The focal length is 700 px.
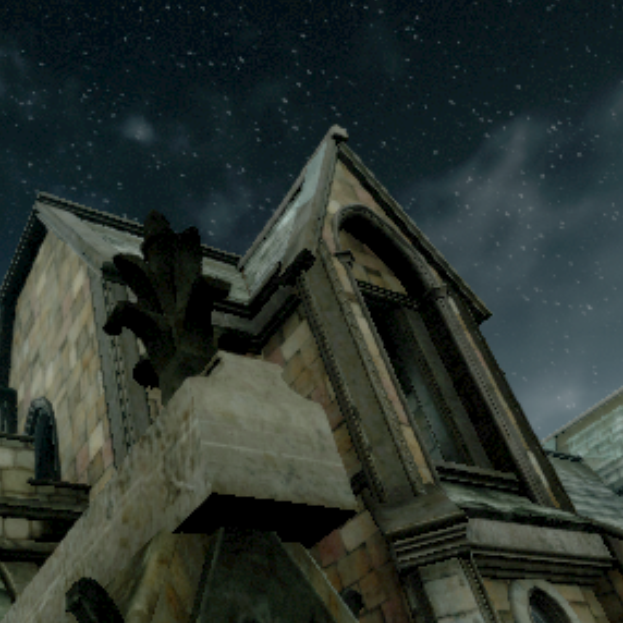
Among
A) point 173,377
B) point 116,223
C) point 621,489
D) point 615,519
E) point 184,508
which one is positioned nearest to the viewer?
point 184,508

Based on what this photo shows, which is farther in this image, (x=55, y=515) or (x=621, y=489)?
(x=621, y=489)

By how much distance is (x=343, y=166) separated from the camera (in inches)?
614

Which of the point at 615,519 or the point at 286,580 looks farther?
the point at 615,519

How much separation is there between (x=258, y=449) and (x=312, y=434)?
0.72ft

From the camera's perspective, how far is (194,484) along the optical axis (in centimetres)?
158

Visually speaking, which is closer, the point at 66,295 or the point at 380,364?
the point at 380,364

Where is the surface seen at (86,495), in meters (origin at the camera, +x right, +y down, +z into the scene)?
(-3.60, 2.91, 10.46)

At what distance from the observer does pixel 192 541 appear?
1616mm

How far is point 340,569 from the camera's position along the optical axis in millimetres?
9792

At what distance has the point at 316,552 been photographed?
1019 centimetres

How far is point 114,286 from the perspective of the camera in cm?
1121

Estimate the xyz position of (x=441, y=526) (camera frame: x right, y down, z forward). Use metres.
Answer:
(1.47, 2.49, 8.15)

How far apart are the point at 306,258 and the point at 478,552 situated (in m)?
5.30

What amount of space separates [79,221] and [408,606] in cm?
1011

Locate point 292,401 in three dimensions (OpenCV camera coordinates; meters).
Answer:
(-0.06, 0.25, 1.92)

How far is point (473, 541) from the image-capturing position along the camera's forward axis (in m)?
8.98

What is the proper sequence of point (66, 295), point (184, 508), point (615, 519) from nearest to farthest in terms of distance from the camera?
1. point (184, 508)
2. point (66, 295)
3. point (615, 519)

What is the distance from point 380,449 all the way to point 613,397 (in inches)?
1182

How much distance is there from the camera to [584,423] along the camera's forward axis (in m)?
37.0

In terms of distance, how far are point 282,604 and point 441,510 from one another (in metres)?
7.14

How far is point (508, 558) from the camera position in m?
9.37

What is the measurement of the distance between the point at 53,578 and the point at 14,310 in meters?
15.8
